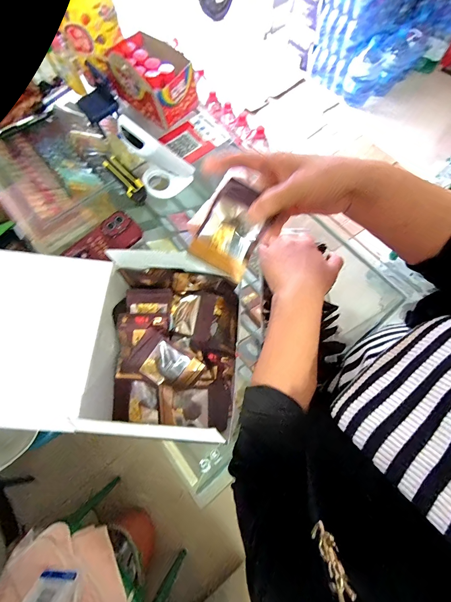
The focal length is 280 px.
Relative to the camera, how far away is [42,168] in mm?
734

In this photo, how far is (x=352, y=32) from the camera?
1874 mm

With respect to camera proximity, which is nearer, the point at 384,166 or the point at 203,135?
the point at 384,166

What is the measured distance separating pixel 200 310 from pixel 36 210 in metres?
0.502

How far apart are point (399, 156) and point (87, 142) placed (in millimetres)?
2250

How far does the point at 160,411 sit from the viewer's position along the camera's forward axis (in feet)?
1.484

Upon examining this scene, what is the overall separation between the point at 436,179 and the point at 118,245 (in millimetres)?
1508

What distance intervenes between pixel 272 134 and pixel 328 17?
735 mm

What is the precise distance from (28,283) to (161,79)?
19.96 inches

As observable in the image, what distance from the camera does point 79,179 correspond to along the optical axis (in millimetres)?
760

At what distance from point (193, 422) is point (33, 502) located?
1222 millimetres

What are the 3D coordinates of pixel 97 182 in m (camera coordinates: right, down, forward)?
(-0.347, -0.321, 0.767)

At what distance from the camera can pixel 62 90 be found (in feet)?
2.286

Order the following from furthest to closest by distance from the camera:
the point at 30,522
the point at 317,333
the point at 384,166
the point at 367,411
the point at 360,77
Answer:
1. the point at 360,77
2. the point at 30,522
3. the point at 317,333
4. the point at 384,166
5. the point at 367,411

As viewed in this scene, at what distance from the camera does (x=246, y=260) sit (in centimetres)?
31.8

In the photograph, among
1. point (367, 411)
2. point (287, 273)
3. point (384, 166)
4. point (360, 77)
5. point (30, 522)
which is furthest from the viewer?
point (360, 77)

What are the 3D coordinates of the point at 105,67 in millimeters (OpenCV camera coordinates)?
(-269, -523, 634)

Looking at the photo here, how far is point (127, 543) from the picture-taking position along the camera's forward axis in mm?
967

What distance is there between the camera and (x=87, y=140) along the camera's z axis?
0.835m

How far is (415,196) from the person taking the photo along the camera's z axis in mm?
283

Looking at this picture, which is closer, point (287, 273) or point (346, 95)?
point (287, 273)

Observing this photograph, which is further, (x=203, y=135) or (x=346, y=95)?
(x=346, y=95)

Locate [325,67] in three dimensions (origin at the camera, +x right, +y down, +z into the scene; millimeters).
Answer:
(748, -1740, 2101)
